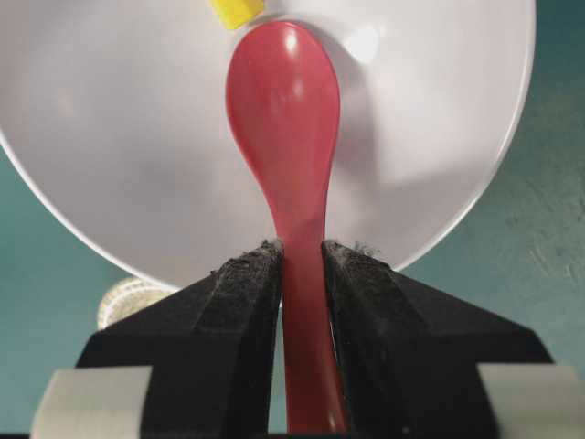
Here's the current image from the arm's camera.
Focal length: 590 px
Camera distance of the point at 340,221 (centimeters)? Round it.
19 cm
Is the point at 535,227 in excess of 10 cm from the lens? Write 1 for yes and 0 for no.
1
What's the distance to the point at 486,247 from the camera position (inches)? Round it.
9 in
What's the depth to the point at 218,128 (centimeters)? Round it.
21 cm
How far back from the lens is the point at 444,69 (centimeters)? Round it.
17 cm
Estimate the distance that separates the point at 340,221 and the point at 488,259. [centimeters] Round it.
8 cm
